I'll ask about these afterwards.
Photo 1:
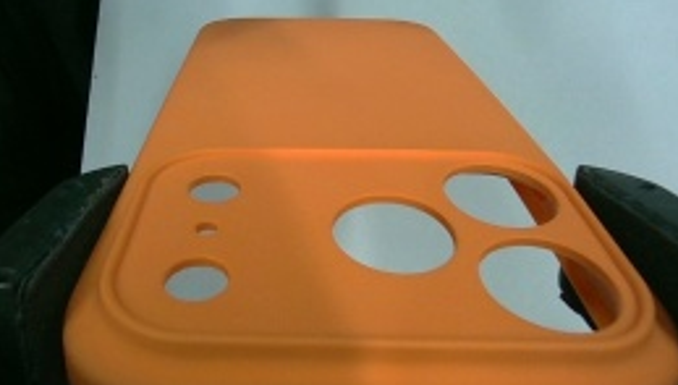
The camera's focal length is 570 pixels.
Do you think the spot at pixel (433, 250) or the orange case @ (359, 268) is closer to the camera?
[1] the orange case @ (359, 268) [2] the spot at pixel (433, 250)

[1]

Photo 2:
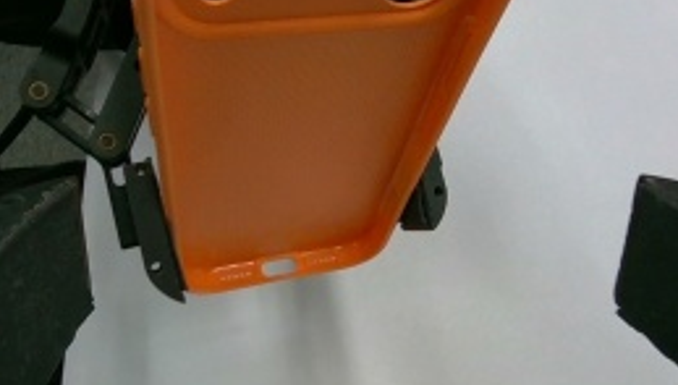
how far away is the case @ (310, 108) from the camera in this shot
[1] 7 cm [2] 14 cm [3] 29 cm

[2]

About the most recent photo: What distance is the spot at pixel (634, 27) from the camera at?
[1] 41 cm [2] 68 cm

[1]

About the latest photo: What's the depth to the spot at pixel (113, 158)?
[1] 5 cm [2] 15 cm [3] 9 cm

[2]

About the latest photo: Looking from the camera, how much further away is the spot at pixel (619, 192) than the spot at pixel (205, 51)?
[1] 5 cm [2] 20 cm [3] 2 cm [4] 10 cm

[2]

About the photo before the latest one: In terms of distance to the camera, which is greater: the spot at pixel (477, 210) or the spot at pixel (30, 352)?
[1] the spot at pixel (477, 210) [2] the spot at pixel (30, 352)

[1]

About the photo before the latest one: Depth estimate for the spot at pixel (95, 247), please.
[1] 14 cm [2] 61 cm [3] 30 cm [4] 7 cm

[4]

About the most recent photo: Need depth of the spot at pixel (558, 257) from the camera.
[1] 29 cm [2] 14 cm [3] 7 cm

[1]

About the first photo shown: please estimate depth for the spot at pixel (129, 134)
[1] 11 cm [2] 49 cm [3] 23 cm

[3]

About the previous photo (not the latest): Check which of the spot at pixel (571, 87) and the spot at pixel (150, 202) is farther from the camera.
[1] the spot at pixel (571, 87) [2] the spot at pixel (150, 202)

[1]

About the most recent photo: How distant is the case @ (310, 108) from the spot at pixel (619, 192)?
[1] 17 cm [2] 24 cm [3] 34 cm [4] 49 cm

[2]

